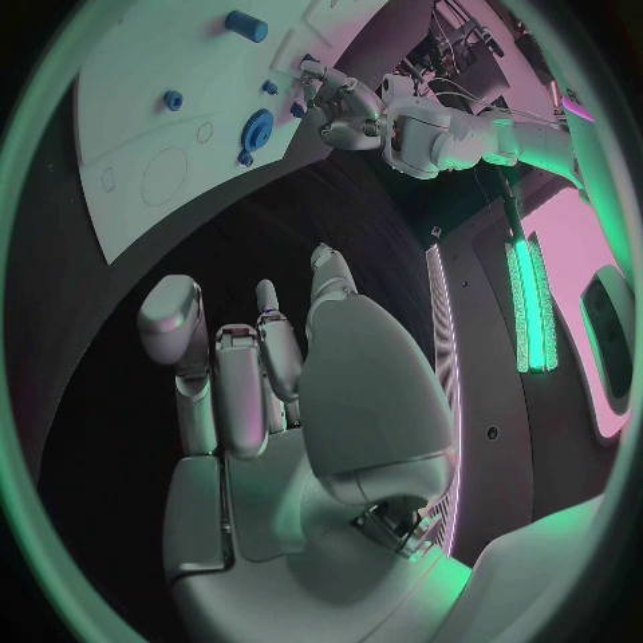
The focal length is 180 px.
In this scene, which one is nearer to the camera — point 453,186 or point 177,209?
point 177,209

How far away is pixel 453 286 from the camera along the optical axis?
1749 millimetres

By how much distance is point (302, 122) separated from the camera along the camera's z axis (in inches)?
12.31

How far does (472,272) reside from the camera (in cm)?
158.5

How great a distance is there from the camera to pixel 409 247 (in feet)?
6.679

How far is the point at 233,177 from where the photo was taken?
0.266 metres

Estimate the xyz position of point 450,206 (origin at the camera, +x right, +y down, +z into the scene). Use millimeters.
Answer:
(2009, -1377, 2066)

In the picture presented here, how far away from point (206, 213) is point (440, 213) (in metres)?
2.986

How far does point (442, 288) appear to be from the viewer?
186.1 centimetres

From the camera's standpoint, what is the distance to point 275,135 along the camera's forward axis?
0.272 meters

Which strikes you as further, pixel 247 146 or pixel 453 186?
pixel 453 186

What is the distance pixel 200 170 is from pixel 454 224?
3163 mm

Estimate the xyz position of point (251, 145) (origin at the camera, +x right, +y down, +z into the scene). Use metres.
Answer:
(-0.102, -0.219, 0.219)

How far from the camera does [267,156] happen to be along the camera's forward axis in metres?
0.309

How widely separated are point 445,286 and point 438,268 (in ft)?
1.038

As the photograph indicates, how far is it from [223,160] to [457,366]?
177.0cm

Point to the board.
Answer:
[148, 148]
